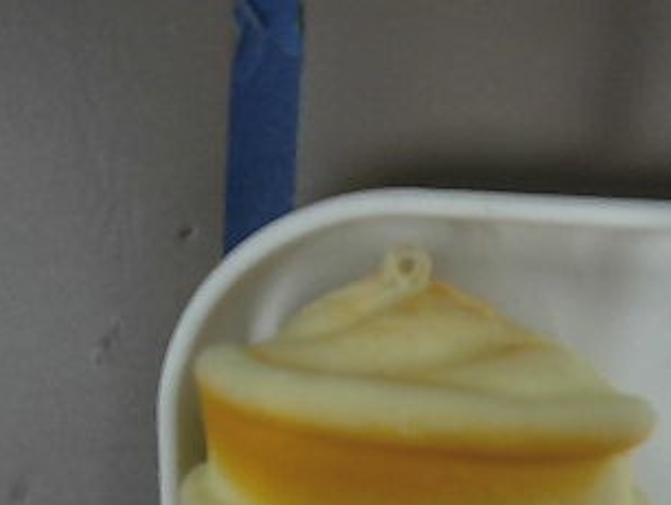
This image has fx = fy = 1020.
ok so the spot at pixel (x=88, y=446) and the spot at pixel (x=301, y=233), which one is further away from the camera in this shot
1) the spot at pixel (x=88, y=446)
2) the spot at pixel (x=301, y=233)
1
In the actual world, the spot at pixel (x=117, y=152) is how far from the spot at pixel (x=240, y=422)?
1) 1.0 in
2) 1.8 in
2
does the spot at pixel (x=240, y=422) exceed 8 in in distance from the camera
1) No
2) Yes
1
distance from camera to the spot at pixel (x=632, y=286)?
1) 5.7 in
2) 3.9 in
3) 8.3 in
1
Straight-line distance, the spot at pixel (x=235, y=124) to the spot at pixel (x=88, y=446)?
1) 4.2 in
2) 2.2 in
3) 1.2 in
2
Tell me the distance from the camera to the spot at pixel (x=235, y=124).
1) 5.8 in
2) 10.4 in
1
